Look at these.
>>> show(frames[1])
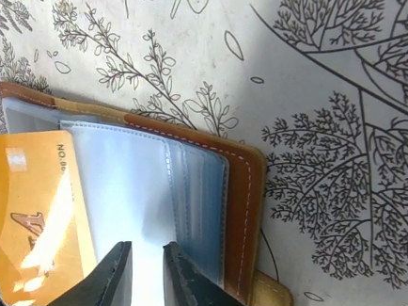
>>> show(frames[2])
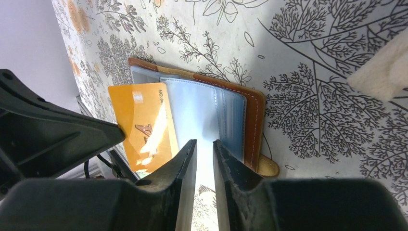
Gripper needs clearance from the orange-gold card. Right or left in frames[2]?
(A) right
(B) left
(A) right
